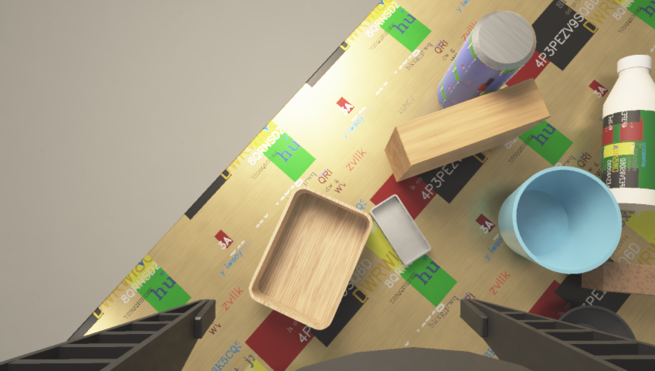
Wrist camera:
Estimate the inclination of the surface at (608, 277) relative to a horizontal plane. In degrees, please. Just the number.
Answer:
2
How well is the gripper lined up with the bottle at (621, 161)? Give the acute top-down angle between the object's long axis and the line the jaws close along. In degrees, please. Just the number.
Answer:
83
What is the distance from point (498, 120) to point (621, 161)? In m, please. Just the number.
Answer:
0.152
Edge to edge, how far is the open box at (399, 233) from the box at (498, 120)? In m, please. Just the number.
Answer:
0.015
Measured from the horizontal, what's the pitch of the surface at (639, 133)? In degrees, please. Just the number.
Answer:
20
